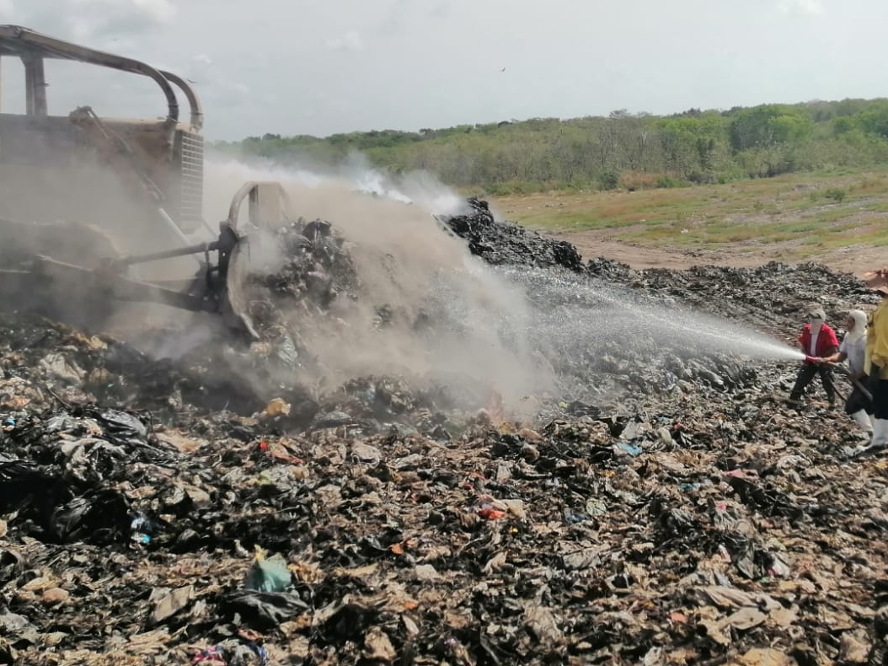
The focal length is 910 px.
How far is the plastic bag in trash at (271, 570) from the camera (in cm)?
454.3
